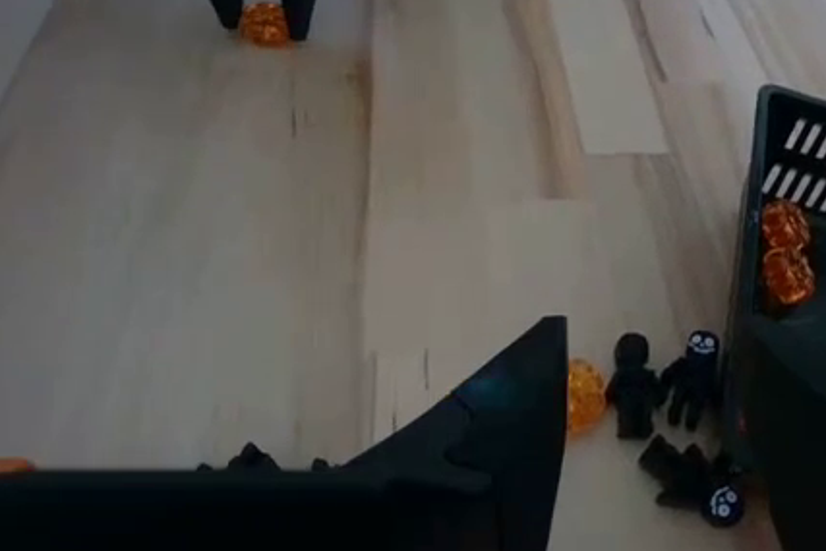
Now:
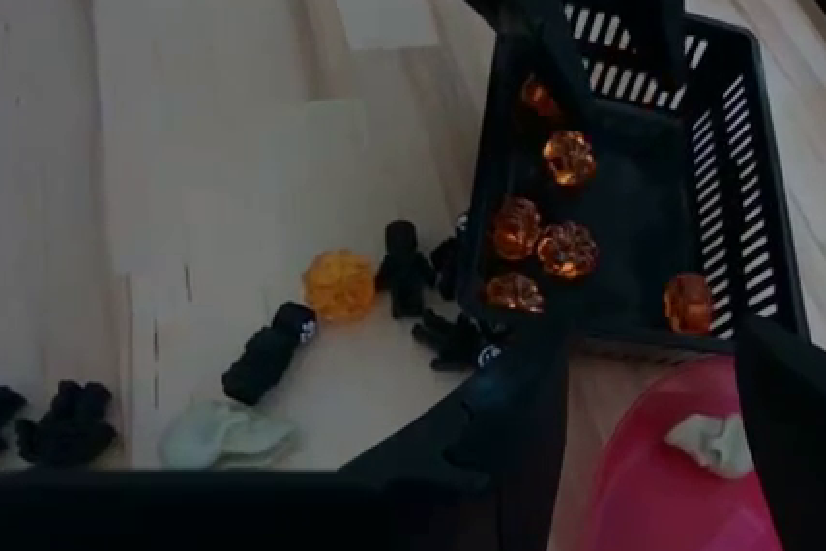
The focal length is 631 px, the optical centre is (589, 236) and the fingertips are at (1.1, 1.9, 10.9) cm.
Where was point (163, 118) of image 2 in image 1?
[419, 206]
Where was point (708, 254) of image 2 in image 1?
out of view
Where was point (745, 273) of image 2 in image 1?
out of view
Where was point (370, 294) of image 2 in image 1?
[600, 409]
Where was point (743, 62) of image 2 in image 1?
out of view
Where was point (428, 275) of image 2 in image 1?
[658, 395]
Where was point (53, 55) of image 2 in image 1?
[336, 142]
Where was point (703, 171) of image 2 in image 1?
out of view
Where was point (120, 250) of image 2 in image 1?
[374, 330]
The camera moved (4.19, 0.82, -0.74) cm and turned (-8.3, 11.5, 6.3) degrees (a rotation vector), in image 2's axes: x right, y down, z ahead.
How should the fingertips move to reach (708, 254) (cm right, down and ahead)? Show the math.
Match in image 1: out of view, so can't triangulate
Depth by eye ≈ 26.2 cm
Right of the camera = (x - centre x) * depth / focal length = (708 - 589) * 26.2 / 631 = 4.9 cm
Down from the camera = (y - centre y) * depth / focal length = (254 - 236) * 26.2 / 631 = 0.7 cm
Offset = (right, down, depth) - fingertips = (4.9, 0.7, 26.2) - (1.1, 1.9, 10.9) = (3.8, -1.2, 15.3) cm
Between the fingers? no
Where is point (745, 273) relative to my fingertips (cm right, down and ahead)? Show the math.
Match in image 1: out of view, so can't triangulate
Depth by eye ≈ 23.6 cm
Right of the camera = (x - centre x) * depth / focal length = (745 - 589) * 23.6 / 631 = 5.8 cm
Down from the camera = (y - centre y) * depth / focal length = (273 - 236) * 23.6 / 631 = 1.4 cm
Offset = (right, down, depth) - fingertips = (5.8, 1.4, 23.6) - (1.1, 1.9, 10.9) = (4.7, -0.5, 12.7) cm
Between the fingers? no
